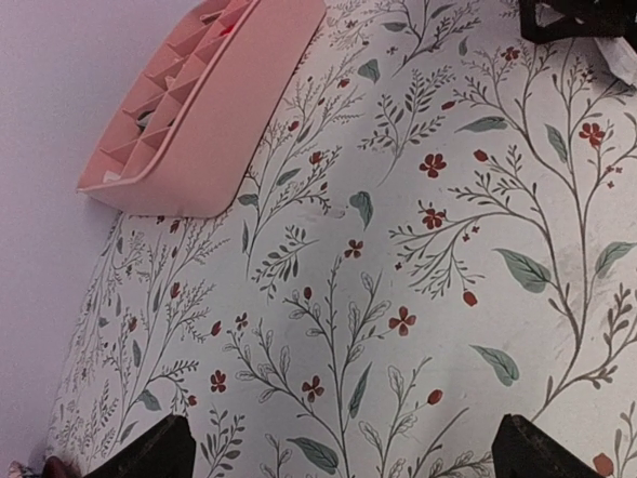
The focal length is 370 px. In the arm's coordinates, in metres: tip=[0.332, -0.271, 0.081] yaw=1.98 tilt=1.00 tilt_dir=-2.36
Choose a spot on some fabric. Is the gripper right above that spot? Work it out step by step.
Fabric: at (448, 251)
Where the gripper would land: (427, 431)
Gap right in the image: about 0.018 m
Gap up in the image: about 0.088 m
Image right, in the arm's axes = (cos(yaw), sin(yaw)) = (cos(1.98), sin(1.98)) = (-0.398, 0.917)
Image up, in the arm's axes = (-sin(yaw), cos(yaw)) = (-0.917, -0.398)
Move = gap right * image right + gap up * image up = 0.018 * (-0.398, 0.917) + 0.088 * (-0.917, -0.398) = (-0.088, -0.019) m
Goal = tip + move = (0.332, -0.271) + (-0.088, -0.019) = (0.244, -0.290) m
Length of the move = sqrt((-0.088)^2 + (-0.019)^2) = 0.090 m
Lined up (within 0.02 m)? 0.090 >= 0.02, so no
